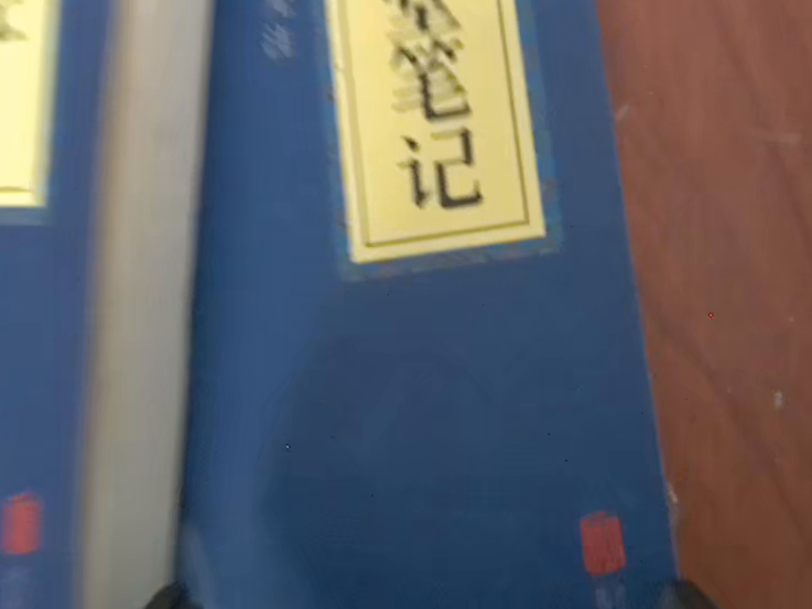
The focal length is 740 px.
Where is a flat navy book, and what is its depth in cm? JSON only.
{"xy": [418, 361], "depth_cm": 11.2}
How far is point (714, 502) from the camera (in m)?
0.11
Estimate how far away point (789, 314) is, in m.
0.11
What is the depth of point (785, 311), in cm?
11.1
